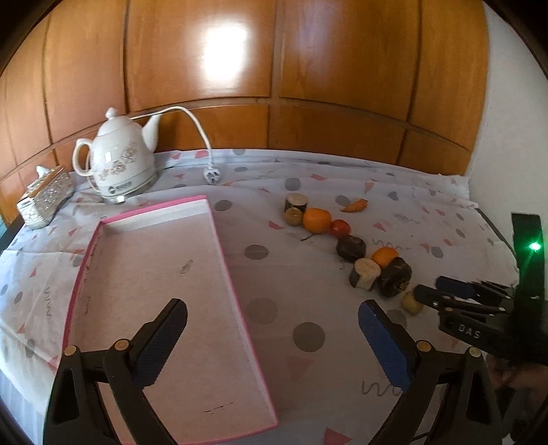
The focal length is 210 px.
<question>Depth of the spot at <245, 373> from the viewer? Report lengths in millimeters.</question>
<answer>Roughly 146 mm.</answer>
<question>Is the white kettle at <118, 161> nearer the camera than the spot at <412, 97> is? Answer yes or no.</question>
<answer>Yes.</answer>
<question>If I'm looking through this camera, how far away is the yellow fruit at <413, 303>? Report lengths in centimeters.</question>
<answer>Roughly 19 cm.</answer>
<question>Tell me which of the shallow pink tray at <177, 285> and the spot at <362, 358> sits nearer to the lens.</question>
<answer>The spot at <362, 358>.</answer>
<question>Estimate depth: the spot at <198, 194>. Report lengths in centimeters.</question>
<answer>Roughly 34 cm.</answer>
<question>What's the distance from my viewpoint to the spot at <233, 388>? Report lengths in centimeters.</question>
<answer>Roughly 14 cm.</answer>
